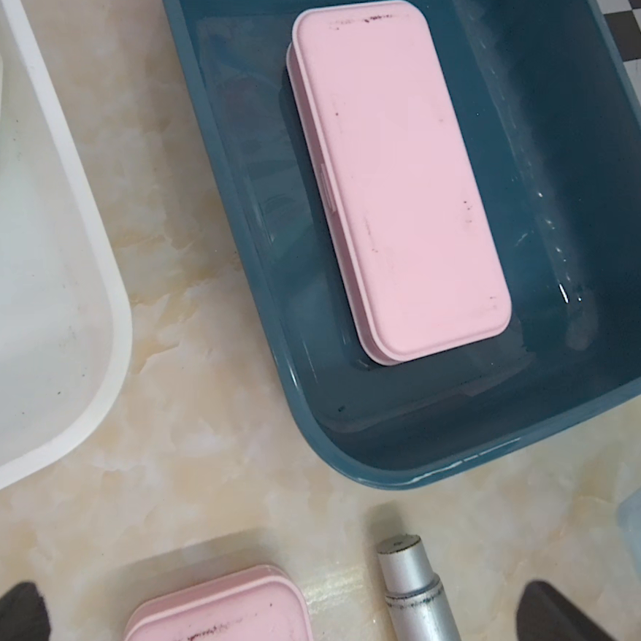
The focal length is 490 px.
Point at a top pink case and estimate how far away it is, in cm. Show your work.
Pixel: (410, 233)
Endpoints: (347, 5), (443, 350)
Size in the image = sqrt((443 - 347)**2 + (350 - 5)**2) = 358 px
Real size ~ 19.4 cm
Distance from the camera = focal length * real size / size in the image = 490 * 19.4 / 358 = 26.6 cm
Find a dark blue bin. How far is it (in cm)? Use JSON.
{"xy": [605, 277], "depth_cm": 31.2}
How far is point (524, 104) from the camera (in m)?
0.34
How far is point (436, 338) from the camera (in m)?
0.27
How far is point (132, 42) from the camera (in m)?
0.30
